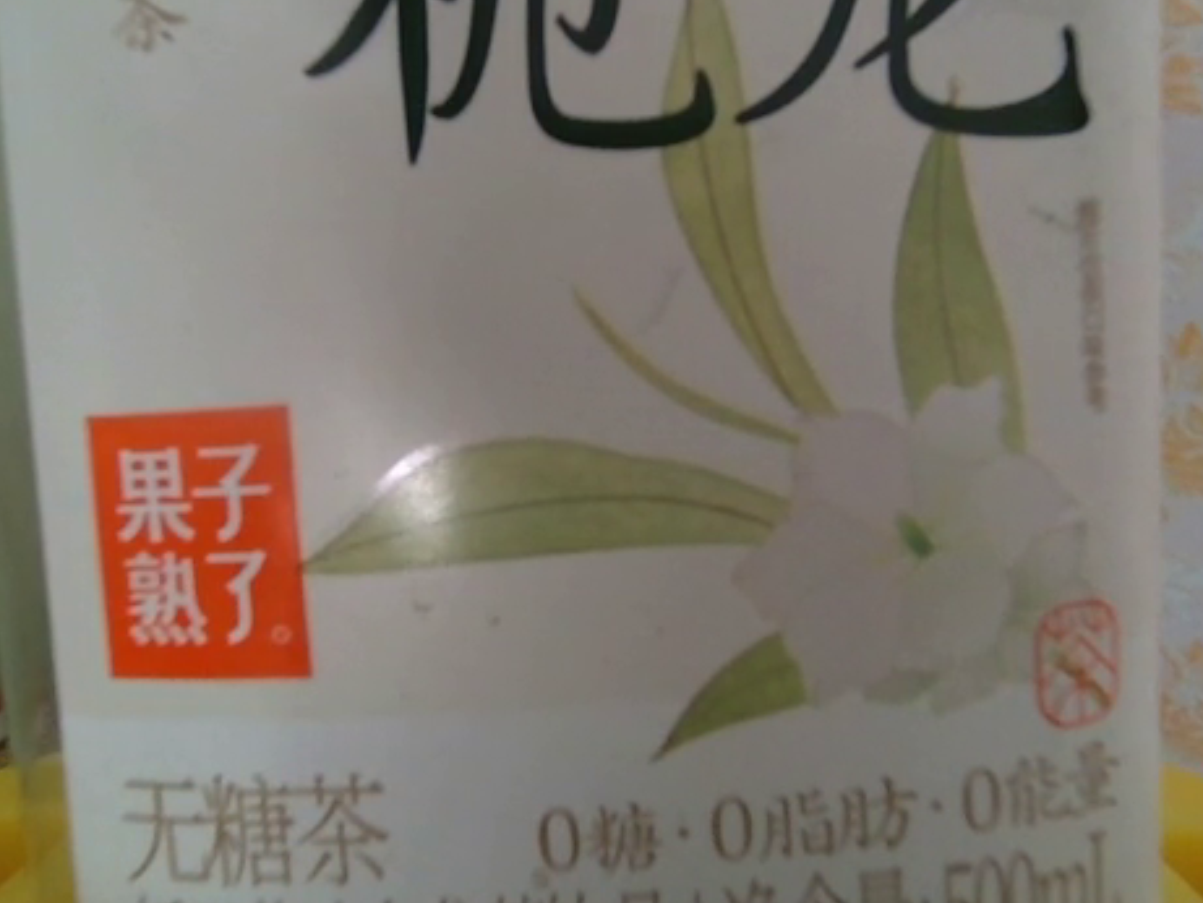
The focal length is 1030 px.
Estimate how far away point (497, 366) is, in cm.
5.2
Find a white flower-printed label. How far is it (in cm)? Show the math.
Position in the image: (583, 189)
Opposite edges: (32, 386), (1154, 386)
Apparent size = 1154 - 32 = 1122 px
Actual size ≈ 5.9 cm
Depth = focal length * actual size / apparent size = 1030 * 5.9 / 1122 = 5.4 cm
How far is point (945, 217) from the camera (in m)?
0.053
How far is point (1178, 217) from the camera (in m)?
0.218
